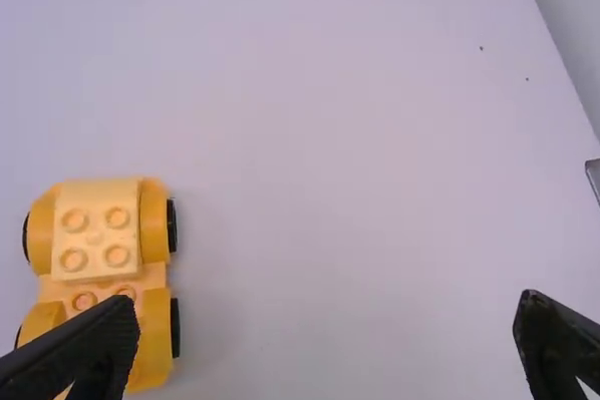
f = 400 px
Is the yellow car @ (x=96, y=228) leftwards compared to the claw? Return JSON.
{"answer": true}
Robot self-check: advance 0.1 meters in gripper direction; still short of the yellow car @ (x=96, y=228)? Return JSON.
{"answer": false}
